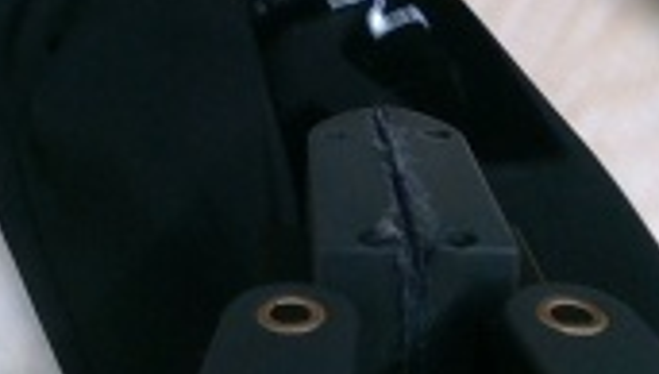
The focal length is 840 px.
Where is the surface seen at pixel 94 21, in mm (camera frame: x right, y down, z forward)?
(-43, -30, 151)

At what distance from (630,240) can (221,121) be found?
2.87 inches

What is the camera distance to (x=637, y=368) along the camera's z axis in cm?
6.6

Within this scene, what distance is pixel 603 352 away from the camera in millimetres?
69

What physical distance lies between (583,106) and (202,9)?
0.264ft

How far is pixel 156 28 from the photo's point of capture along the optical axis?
0.495 ft

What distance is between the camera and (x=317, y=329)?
71 millimetres

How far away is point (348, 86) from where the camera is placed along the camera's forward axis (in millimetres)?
153

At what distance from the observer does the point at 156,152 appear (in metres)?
0.140

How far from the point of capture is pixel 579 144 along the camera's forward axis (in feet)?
0.502

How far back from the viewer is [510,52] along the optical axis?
6.97 inches

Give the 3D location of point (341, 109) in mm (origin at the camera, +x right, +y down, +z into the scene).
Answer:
(2, -14, 150)

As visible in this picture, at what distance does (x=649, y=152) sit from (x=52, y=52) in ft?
0.389

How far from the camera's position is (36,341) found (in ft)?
0.461

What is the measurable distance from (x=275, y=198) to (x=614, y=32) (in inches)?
3.63

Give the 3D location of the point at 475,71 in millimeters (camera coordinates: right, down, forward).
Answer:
(28, -22, 158)

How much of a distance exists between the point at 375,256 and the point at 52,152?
0.081 meters

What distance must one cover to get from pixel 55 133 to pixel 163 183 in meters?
0.022
